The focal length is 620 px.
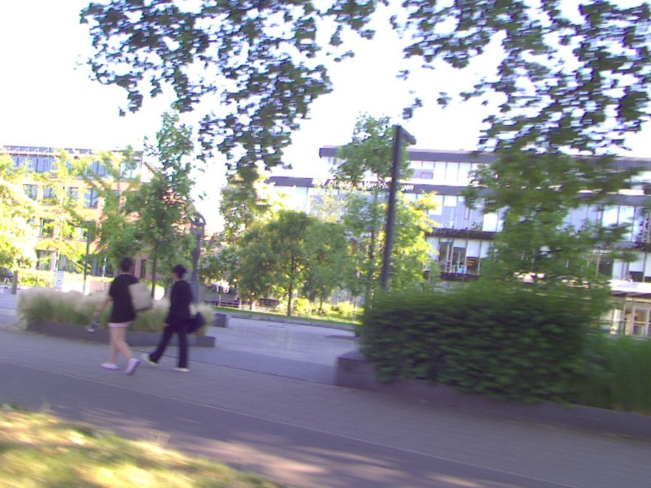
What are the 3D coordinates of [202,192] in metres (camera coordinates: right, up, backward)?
(-4.10, 1.64, -20.58)

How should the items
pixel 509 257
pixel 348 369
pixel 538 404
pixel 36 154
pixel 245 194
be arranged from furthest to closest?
pixel 36 154 → pixel 509 257 → pixel 245 194 → pixel 348 369 → pixel 538 404

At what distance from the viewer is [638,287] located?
1785 inches

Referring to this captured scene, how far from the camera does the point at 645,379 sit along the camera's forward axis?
814cm

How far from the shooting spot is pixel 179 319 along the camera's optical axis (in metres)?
9.21

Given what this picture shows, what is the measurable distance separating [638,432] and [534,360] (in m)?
1.42

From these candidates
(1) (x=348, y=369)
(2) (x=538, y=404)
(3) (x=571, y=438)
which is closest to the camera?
(3) (x=571, y=438)

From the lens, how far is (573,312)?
317 inches

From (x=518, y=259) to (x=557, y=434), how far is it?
10.3 metres

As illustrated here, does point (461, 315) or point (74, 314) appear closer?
point (461, 315)

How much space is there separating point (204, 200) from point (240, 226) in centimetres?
1838

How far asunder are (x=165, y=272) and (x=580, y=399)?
51.1ft

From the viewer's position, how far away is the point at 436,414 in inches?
317

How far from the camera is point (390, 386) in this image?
921cm

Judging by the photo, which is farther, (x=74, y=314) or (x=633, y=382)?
(x=74, y=314)

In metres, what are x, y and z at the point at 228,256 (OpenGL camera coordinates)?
(-5.60, -0.70, -35.75)

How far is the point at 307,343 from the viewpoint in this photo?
17891mm

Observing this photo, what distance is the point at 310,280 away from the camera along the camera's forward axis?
104 ft

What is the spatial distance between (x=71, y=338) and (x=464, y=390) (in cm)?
797

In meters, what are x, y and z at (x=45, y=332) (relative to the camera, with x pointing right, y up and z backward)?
(-5.89, -1.78, -12.52)

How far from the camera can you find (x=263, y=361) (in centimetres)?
1200

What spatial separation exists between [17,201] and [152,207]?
29022 mm

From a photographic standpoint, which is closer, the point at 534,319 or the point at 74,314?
the point at 534,319
